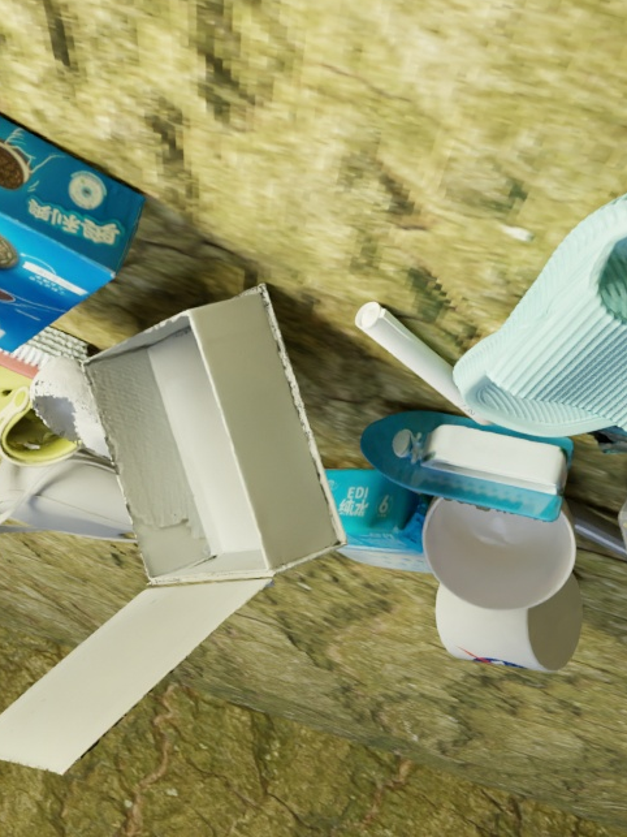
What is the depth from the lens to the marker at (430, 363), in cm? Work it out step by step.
Edges: (356, 313), (489, 422)
Real size parallel to the image plane ≈ 10.3 cm
Apparent size = √((489 - 356)² + (422 - 313)²) = 172 px
Focal length ≈ 1190 px
Depth = focal length × real size / apparent size = 1190 × 10.3 / 172 = 71.3 cm
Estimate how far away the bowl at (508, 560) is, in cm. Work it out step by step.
Edges: (424, 552), (576, 552)
Real size parallel to the image plane ≈ 10.7 cm
Apparent size = 576 - 424 = 152 px
Depth = focal length × real size / apparent size = 1190 × 10.7 / 152 = 83.8 cm
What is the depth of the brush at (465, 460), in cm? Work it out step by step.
Edges: (361, 437), (565, 483)
Real size parallel to the image plane ≈ 13.5 cm
Apparent size = √((565 - 361)² + (483 - 437)²) = 209 px
Depth = focal length × real size / apparent size = 1190 × 13.5 / 209 = 76.9 cm
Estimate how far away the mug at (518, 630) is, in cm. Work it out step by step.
Edges: (437, 631), (582, 618)
Real size parallel to the image plane ≈ 12.6 cm
Apparent size = √((582 - 437)² + (631 - 618)²) = 146 px
Depth = focal length × real size / apparent size = 1190 × 12.6 / 146 = 102.7 cm
